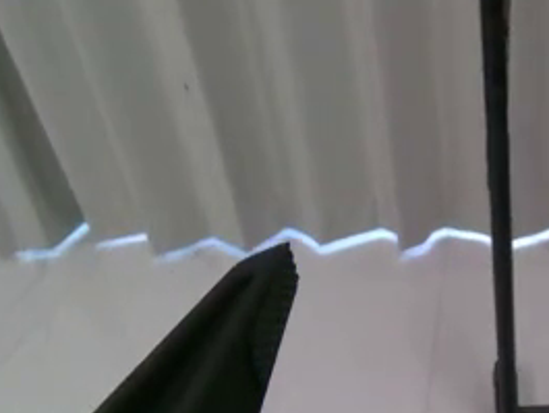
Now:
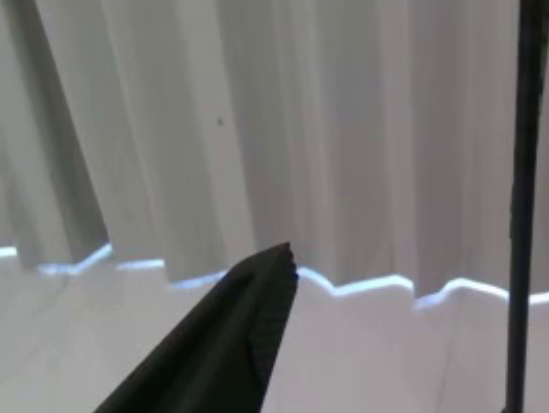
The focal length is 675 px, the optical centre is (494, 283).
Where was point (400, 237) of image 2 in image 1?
[381, 191]
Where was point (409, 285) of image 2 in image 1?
[393, 238]
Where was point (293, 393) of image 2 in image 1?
[286, 360]
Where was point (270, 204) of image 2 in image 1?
[246, 167]
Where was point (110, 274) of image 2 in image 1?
[91, 254]
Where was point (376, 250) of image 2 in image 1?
[357, 205]
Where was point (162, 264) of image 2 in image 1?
[144, 238]
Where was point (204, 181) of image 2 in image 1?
[173, 152]
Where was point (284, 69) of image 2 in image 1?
[242, 28]
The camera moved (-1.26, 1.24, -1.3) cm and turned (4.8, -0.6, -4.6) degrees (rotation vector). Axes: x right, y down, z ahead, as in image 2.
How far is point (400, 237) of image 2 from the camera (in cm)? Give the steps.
In image 1: (381, 191)
Lens distortion: small
With the camera's turn undone = (381, 191) rotated by (-4.8, 0.6, 4.6) degrees = (395, 240)
Shift in x = 395 − 400 = -5 px, too small to triangulate
Depth by eye ≈ 148.8 cm
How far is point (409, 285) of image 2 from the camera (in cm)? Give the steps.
In image 1: (393, 238)
Lens distortion: small
With the camera's turn undone = (393, 238) rotated by (-4.8, 0.6, 4.6) degrees = (402, 287)
Shift in x = 402 − 409 = -7 px, too small to triangulate
Depth by eye ≈ 152.9 cm
